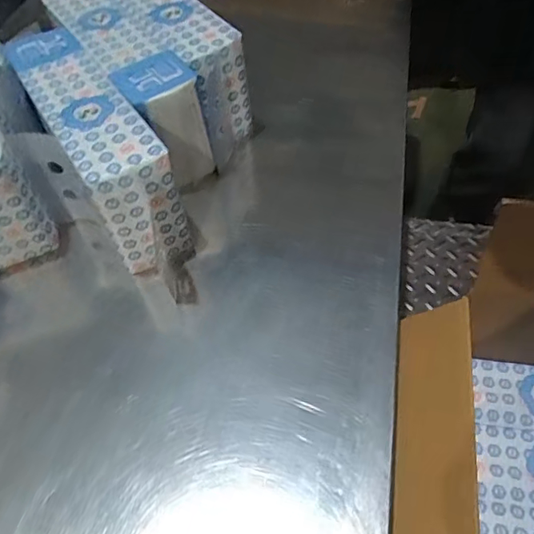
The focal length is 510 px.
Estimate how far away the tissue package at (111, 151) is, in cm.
66.7
